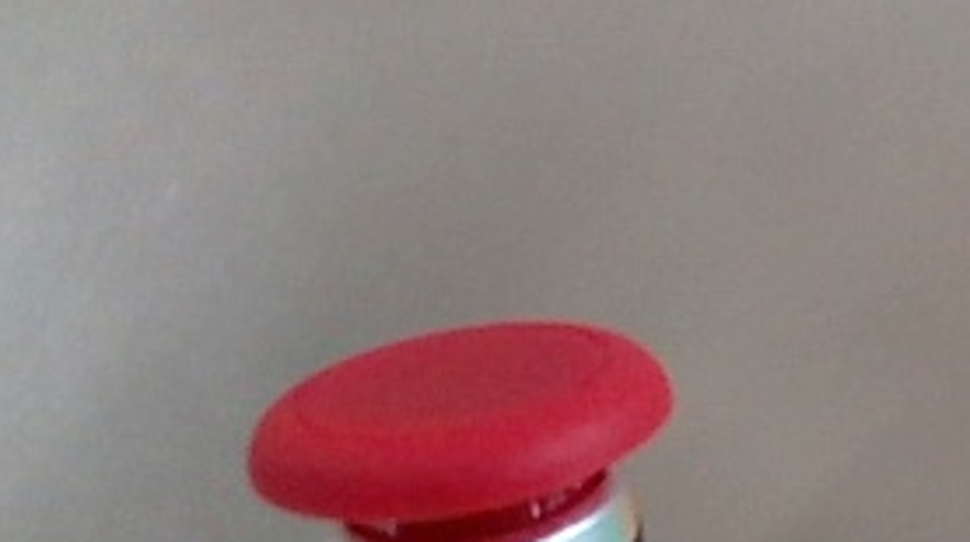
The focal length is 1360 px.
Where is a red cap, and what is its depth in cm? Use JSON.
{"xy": [453, 442], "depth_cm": 11.9}
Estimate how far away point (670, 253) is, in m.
0.370
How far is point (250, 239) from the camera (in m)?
0.359
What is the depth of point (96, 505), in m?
0.390
